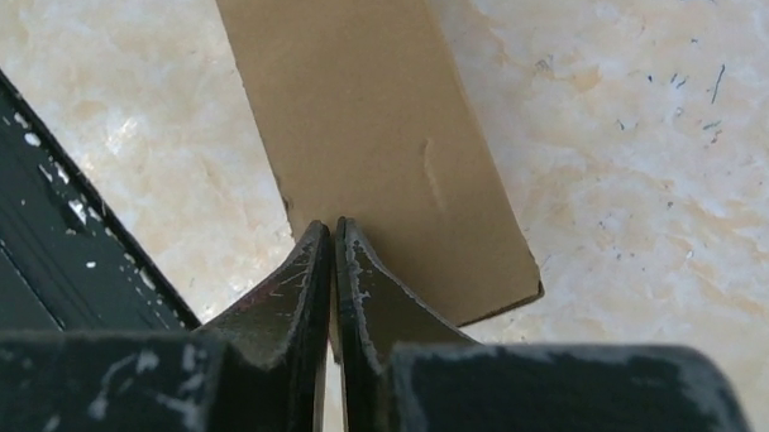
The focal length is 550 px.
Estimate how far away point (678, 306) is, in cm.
31.1
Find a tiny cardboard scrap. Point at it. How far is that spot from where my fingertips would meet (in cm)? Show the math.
Where the fingertips would meet: pixel (334, 229), depth ≈ 14.9 cm
Tiny cardboard scrap: pixel (381, 159), depth ≈ 17.0 cm
Ahead = object depth − fingertip depth = 17.0 − 14.9 = 2.1 cm
Right of the fingertips ≈ 1.4 cm
Down from the fingertips ≈ -1.9 cm
Distance = √(ahead² + right² + down²) = √(2.1² + 1.4² + (-1.9)²) = 3.2 cm
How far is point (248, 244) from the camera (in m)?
0.343
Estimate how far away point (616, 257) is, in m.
0.318
